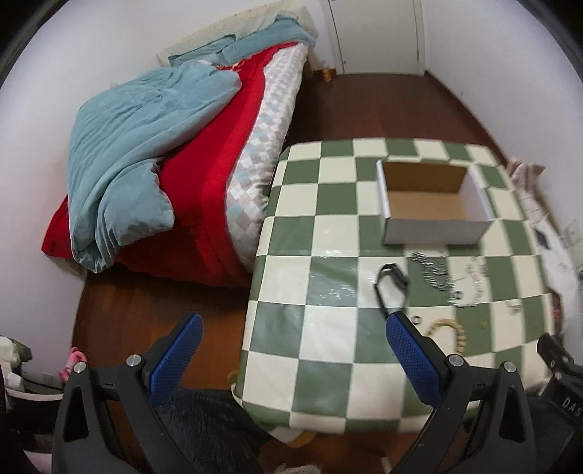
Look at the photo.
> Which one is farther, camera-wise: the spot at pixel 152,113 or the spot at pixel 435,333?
the spot at pixel 152,113
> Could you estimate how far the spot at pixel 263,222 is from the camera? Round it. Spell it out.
forty-two centimetres
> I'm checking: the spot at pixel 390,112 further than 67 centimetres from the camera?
yes
